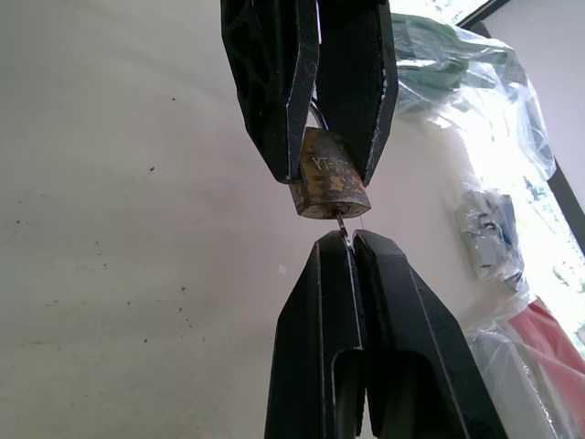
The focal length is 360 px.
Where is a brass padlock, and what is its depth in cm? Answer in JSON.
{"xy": [327, 191], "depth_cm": 9.4}
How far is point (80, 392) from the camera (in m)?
0.122
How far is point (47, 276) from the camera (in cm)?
13.0
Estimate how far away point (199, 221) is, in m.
0.187
